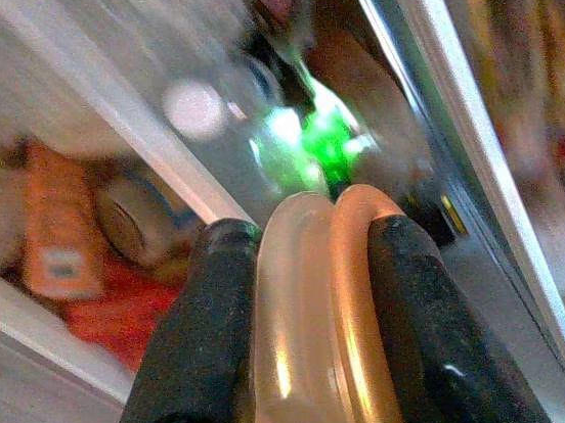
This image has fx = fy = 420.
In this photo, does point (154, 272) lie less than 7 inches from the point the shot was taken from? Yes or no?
no
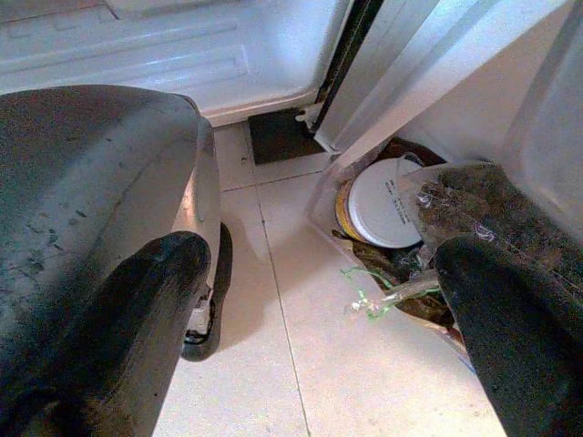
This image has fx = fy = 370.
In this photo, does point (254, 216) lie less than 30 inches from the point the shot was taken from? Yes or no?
yes
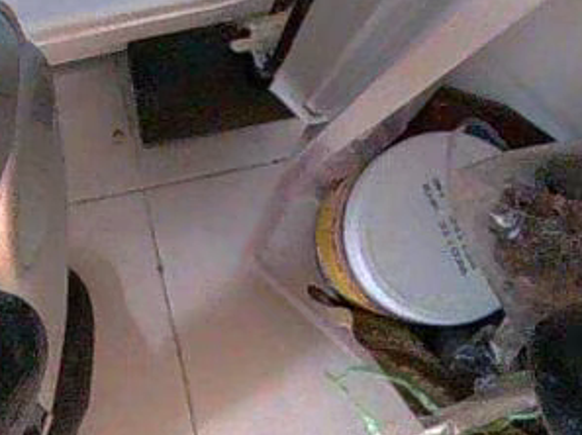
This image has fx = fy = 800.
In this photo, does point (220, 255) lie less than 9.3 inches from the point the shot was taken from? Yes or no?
no
